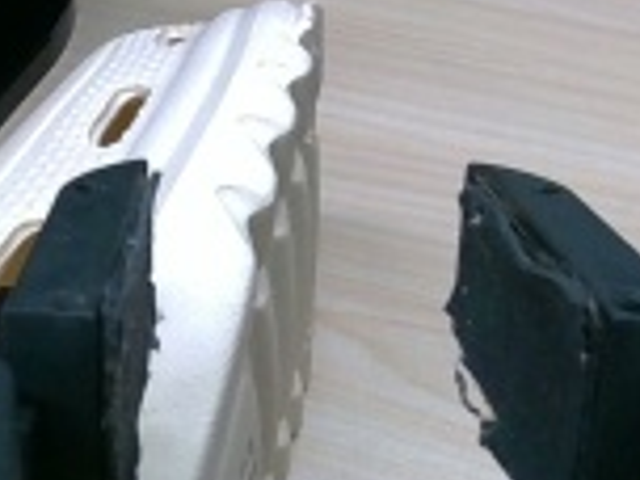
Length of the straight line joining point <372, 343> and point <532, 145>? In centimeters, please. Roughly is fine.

12 centimeters

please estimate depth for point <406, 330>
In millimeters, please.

270 millimeters

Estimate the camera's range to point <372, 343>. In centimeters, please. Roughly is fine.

26 centimeters

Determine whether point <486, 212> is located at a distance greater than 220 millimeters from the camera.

no

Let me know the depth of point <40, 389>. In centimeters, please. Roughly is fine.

7 centimeters

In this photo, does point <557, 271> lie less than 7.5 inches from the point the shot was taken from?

yes

